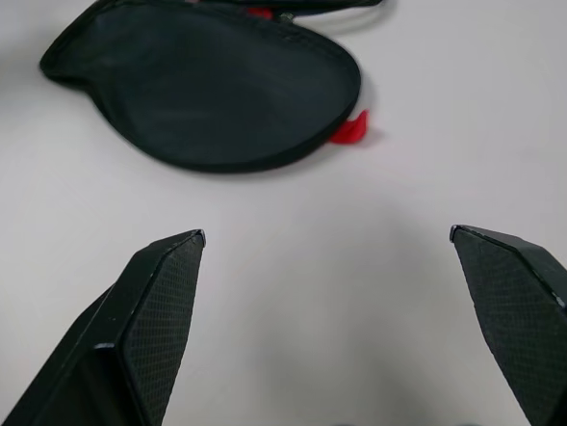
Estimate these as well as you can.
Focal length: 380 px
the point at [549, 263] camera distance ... 7.2 cm
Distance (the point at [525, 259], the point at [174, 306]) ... 7.1 cm
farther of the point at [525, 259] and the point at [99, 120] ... the point at [99, 120]
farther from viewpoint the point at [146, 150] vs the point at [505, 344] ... the point at [146, 150]
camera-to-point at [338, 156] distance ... 24.0 cm
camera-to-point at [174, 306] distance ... 8.1 cm
